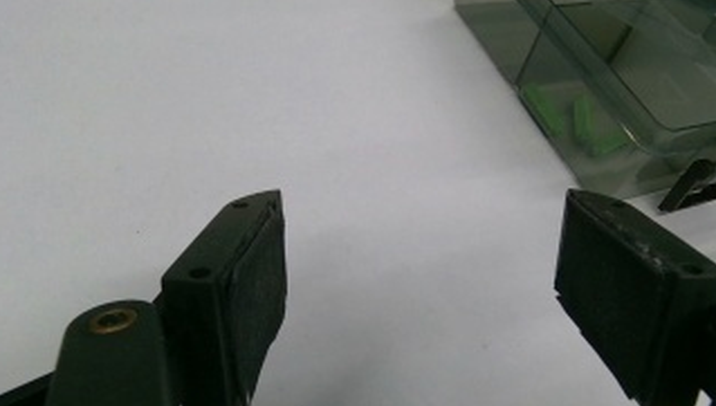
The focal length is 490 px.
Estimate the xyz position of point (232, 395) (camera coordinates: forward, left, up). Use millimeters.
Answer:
(76, 20, -30)

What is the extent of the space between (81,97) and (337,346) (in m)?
0.12

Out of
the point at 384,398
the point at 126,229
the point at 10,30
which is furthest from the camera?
the point at 10,30

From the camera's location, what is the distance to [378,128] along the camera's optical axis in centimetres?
18.4

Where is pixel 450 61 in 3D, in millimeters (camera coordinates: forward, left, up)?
(213, -41, 61)

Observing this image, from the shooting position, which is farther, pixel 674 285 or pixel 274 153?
pixel 274 153

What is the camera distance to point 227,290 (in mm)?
74

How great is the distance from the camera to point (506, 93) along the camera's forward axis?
205 millimetres

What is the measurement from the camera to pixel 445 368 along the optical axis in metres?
0.13

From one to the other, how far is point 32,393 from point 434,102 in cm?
16.3

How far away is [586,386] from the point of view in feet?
0.43

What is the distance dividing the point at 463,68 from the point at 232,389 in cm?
17.4

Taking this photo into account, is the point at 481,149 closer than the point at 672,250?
No

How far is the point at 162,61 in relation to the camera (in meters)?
0.19

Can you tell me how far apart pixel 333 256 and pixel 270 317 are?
0.183ft

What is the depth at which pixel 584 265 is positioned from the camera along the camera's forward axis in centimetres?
9.4

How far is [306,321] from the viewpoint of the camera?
135 millimetres

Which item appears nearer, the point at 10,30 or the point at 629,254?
the point at 629,254

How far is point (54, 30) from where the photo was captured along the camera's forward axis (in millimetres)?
194

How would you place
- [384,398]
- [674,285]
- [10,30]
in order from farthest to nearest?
[10,30]
[384,398]
[674,285]

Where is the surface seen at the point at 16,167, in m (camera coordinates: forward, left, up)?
(0.155, 0.103, 0.011)

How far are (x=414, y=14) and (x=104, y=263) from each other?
0.556ft

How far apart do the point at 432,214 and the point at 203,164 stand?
0.253ft
